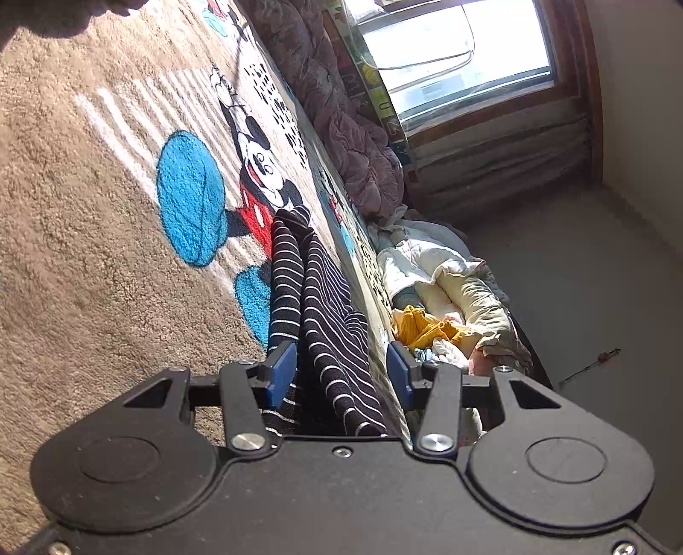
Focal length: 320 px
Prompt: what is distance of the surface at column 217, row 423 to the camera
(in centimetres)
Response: 13.8 centimetres

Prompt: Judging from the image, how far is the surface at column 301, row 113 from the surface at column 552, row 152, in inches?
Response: 72.3 inches

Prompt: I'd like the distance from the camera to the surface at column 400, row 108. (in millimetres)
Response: 1734 millimetres

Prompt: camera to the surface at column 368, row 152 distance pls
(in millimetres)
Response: 1580 millimetres

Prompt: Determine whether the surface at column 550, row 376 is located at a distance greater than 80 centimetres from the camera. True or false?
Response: true

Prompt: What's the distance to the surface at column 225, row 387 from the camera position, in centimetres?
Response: 8.3 centimetres

